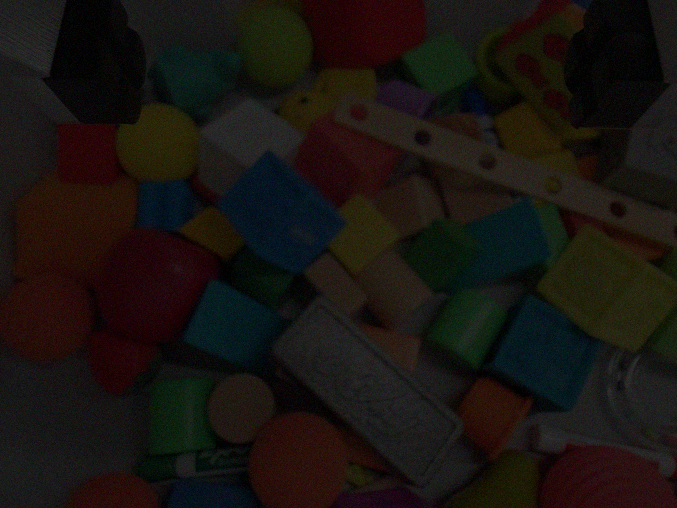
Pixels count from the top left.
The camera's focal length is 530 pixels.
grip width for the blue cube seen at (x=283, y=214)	0.075 metres
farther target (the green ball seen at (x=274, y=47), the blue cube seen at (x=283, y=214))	the green ball
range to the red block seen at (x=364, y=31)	0.410 metres
